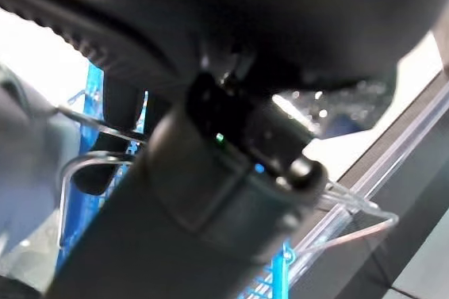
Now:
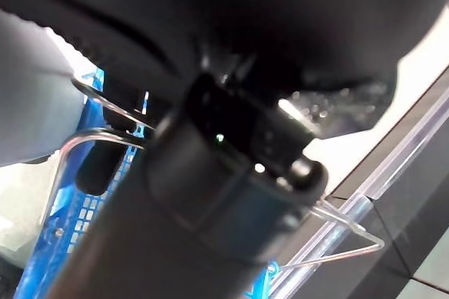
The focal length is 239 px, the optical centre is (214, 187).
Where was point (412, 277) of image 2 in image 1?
[391, 286]
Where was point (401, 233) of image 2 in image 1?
[379, 245]
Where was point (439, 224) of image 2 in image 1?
[417, 236]
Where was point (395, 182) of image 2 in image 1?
[374, 196]
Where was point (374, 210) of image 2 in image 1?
[353, 223]
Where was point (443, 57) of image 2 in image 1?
[425, 74]
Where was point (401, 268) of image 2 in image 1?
[380, 277]
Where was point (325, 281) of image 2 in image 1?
[306, 291]
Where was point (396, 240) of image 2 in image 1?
[375, 252]
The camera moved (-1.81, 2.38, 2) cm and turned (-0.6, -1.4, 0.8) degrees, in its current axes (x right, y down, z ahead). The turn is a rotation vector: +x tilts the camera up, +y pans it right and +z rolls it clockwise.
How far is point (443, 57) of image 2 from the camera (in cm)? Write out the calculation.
Match in image 1: (425, 74)
Lens distortion: small
With the camera's turn undone = (425, 74) rotated by (0.6, 1.4, -0.8) degrees = (435, 65)
Shift in x = 435 - 443 = -8 px, too small to triangulate
Estimated depth: about 82.9 cm
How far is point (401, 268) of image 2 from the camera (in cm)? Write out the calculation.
Match in image 1: (380, 277)
Lens distortion: small
With the camera's turn undone = (380, 277) rotated by (0.6, 1.4, -0.8) degrees = (389, 273)
Shift in x = 389 - 401 = -12 px
Pixels from centre = 389 - 214 = 175 px
Depth = (focal length * move right - pixels from centre * move ahead) / shift = (239 * (-1.81) - 175 * 2) / (-12) = (-432.59 - 350) / (-12) = -782.59 / (-12) = 65.2 cm
